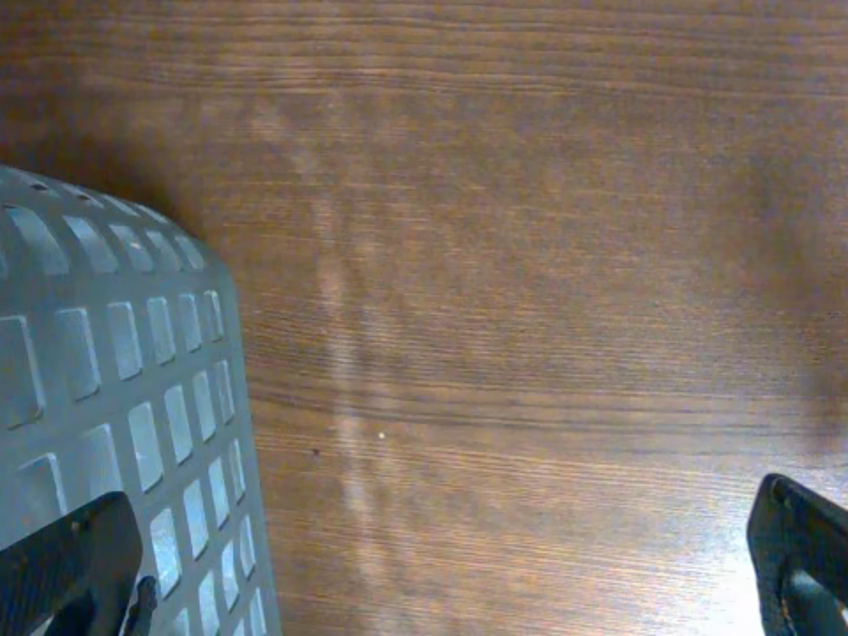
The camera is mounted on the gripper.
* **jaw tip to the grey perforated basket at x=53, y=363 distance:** 113 millimetres
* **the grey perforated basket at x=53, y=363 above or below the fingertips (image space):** above
